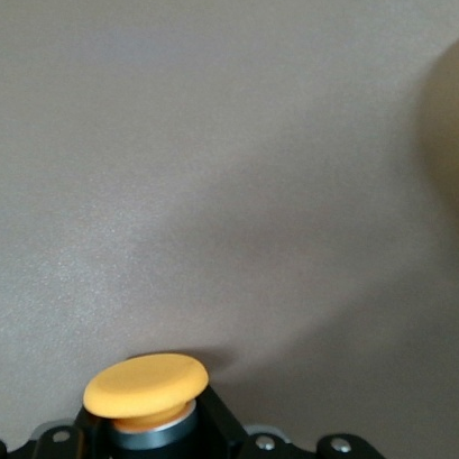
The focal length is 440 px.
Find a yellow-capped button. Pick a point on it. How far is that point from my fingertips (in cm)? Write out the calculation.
Where the fingertips would meet: pixel (160, 405), depth ≈ 16.4 cm
Yellow-capped button: pixel (143, 392), depth ≈ 12.6 cm
Ahead = object depth - fingertip depth = 12.6 - 16.4 = -3.8 cm
Right of the fingertips ≈ -0.3 cm
Down from the fingertips ≈ -1.8 cm
Distance = √(ahead² + right² + down²) = √((-3.8)² + (-0.3)² + (-1.8)²) = 4.2 cm
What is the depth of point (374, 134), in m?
0.15
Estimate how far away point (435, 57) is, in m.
0.14
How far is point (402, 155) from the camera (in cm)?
14.6
